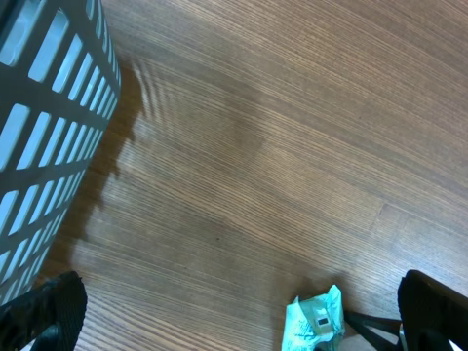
**Question:** left or right for the green packet at (316, 320)
**Answer:** Right

**Question:** Tool tip moves 40 cm along its heading. Still short of the green packet at (316, 320) afterwards? (yes/no)
**Answer:** No

**Question:** The green packet at (316, 320) relative to the end effector axis, up/down, as seen from the wrist camera?
**Answer:** Down: 20.4 cm

